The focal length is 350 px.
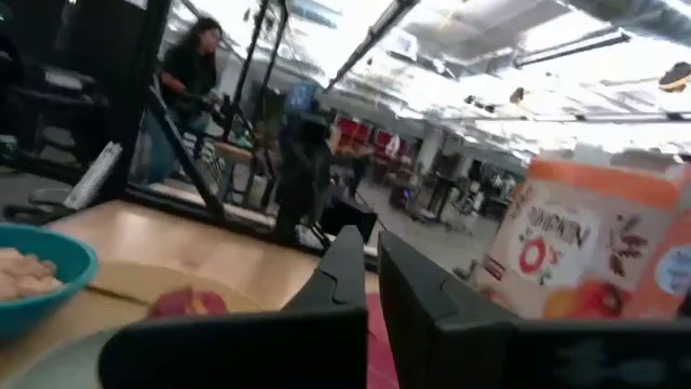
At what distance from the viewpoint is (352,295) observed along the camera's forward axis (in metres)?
0.066

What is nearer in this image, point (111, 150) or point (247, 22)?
point (111, 150)

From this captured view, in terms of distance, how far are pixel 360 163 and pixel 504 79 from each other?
4502 millimetres

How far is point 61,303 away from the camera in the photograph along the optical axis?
0.975 feet

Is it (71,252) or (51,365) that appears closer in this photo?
(51,365)

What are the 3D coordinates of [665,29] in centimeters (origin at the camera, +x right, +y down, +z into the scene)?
(252.5, -127.1, 271.4)

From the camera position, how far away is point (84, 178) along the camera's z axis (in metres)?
0.648

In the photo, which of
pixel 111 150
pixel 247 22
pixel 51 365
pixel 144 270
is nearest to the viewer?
pixel 51 365

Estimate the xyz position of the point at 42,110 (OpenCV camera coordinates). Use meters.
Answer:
(-0.640, -0.175, 0.741)

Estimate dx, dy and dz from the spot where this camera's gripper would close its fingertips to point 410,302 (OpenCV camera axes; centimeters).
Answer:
(0.3, 0.3, -4.1)

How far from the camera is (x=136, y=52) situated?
700 mm

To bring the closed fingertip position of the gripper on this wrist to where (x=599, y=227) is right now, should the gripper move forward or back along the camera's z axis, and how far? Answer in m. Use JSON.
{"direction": "forward", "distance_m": 0.208}

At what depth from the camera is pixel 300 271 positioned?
2.192ft

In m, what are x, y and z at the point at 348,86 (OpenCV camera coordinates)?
(0.077, -1.331, 4.402)

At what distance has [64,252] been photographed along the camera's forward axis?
14.62 inches

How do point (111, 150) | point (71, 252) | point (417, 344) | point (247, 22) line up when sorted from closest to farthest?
point (417, 344) → point (71, 252) → point (111, 150) → point (247, 22)

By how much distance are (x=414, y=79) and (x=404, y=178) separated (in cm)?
126.6

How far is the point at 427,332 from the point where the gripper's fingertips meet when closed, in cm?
5.0

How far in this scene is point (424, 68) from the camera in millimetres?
4433

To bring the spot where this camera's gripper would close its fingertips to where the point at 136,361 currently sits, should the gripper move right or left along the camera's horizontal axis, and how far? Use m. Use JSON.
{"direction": "left", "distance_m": 0.032}

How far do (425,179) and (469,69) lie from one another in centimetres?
148.7

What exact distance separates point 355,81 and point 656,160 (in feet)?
14.215

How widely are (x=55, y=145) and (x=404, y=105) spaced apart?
13.411ft

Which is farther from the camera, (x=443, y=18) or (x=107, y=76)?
(x=443, y=18)

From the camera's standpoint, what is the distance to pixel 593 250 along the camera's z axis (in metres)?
0.315

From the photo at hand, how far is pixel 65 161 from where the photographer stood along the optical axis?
2.462 feet

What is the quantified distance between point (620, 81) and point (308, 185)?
4587 mm
